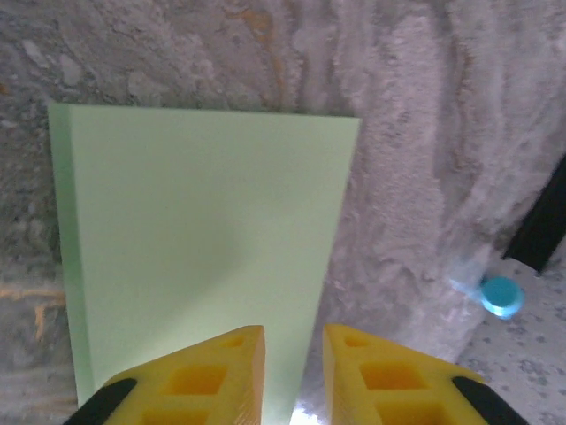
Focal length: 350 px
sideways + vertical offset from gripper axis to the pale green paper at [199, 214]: Left 27 mm; up 28 mm.
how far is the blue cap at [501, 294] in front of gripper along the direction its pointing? 253 mm.
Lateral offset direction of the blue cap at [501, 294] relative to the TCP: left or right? Right.
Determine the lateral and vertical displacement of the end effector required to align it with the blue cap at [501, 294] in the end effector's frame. Right 244 mm; down 185 mm.
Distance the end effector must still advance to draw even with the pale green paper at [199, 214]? 22 mm.
